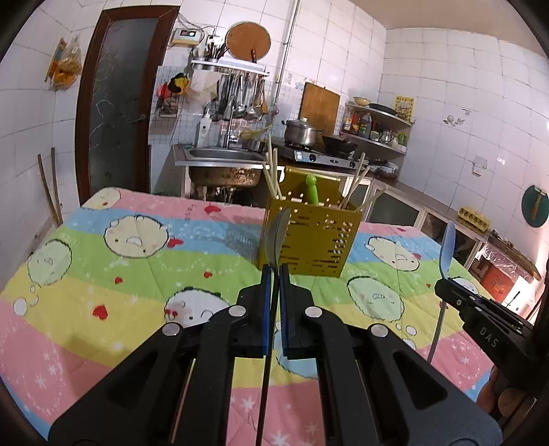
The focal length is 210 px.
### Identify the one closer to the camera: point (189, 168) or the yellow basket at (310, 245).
the yellow basket at (310, 245)

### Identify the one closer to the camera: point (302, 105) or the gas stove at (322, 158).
the gas stove at (322, 158)

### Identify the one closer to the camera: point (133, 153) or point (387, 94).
point (133, 153)

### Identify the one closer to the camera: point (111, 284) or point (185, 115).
point (111, 284)

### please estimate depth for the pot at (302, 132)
1.4m

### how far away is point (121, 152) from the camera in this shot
1.2m

